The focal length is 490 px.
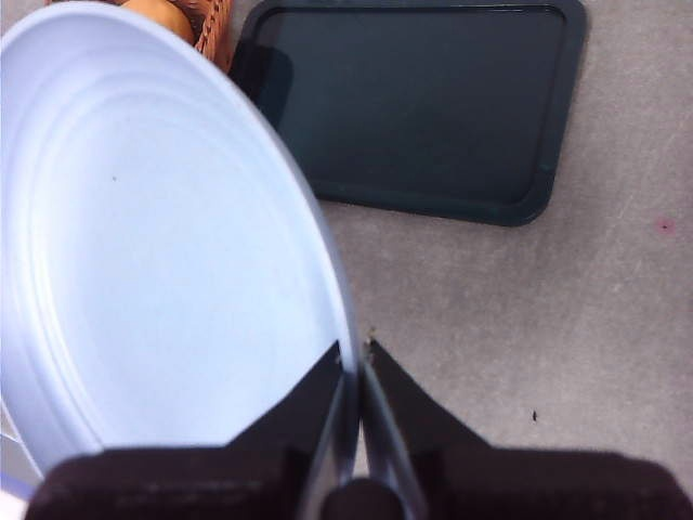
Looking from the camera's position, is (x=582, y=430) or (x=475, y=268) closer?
(x=582, y=430)

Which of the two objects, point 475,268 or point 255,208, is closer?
point 255,208

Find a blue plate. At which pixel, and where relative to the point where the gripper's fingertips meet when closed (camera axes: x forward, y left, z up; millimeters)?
[161,238], offset (47, 68, 36)

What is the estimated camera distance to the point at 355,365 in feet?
0.372

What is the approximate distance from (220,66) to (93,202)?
0.237 meters

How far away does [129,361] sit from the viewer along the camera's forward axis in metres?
0.192

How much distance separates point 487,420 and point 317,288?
0.658ft

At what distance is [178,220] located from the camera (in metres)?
0.163

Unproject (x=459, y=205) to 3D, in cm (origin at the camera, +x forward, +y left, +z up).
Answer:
(32.3, -6.9, 3.5)

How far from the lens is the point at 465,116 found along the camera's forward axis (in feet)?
1.108

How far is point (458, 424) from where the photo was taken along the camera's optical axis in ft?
0.288

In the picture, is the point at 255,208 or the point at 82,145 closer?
the point at 255,208

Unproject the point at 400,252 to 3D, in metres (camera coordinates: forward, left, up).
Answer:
(0.334, -0.031, 0.004)

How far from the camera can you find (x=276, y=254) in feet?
0.474

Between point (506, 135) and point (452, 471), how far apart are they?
0.303 metres

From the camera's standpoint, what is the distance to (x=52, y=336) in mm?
203

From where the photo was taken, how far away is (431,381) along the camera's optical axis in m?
0.309

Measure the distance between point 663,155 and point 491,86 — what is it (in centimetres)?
11.6
